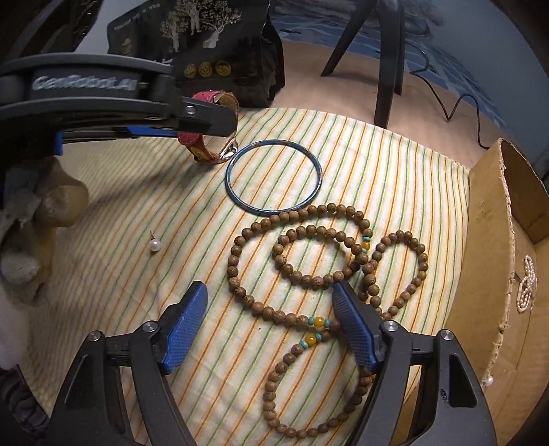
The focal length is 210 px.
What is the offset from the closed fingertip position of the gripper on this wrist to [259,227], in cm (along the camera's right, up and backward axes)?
(-0.8, 3.7, -0.2)

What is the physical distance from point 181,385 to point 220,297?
0.064 metres

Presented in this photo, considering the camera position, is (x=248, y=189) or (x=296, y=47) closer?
(x=248, y=189)

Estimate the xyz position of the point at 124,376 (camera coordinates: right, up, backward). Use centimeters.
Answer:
(-10.2, -10.3, -9.3)

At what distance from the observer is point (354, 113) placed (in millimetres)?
185

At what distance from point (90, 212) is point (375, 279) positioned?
0.793 feet

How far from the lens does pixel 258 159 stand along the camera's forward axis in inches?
6.15

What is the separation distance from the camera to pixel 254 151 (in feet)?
0.526

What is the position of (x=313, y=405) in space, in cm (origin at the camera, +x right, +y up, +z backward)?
(2.4, -9.9, -8.5)

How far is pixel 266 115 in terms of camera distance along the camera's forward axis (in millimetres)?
181

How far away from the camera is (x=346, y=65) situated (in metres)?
0.245

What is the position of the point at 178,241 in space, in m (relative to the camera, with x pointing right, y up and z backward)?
(-0.061, -0.009, -0.132)

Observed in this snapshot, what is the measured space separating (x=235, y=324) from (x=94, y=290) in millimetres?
122

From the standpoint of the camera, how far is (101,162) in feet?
0.577

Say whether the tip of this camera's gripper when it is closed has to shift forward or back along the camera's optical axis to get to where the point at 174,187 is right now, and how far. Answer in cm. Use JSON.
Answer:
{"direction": "forward", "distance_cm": 2.3}

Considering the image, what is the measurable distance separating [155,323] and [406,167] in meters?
0.201

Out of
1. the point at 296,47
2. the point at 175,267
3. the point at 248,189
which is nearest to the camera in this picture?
the point at 175,267

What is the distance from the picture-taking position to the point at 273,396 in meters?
0.088

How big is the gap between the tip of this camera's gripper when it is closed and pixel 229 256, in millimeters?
33

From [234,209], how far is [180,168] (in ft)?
0.216

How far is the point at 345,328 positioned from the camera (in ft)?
0.300

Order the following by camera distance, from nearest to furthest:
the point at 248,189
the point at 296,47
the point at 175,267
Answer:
the point at 175,267 < the point at 248,189 < the point at 296,47

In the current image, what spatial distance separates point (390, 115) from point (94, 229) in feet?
1.069

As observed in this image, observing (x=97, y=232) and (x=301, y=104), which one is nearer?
(x=97, y=232)

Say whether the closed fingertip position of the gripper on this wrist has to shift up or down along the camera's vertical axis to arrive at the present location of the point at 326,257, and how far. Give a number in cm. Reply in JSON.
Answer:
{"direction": "up", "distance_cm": 1.9}

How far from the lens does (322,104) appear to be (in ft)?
0.629
